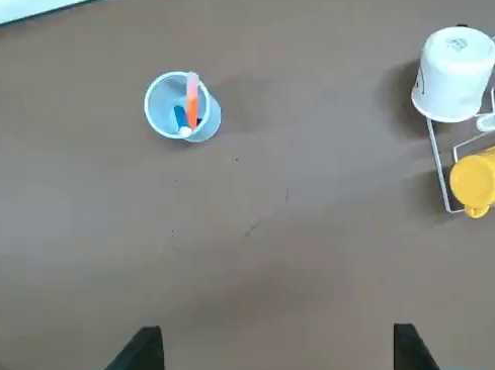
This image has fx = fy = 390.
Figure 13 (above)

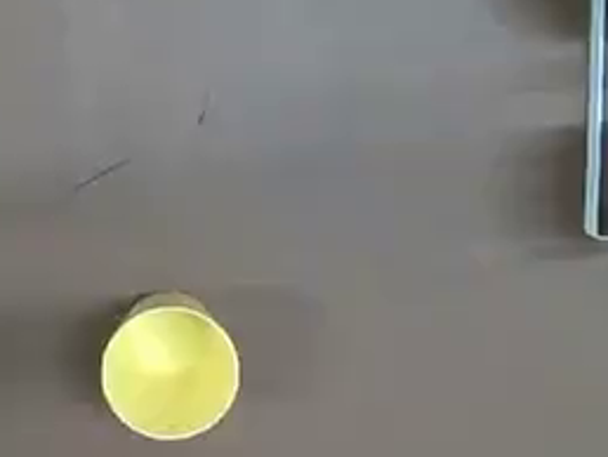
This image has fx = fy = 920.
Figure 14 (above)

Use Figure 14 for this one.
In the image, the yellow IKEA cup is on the left.
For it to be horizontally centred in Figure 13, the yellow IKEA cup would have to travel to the left.
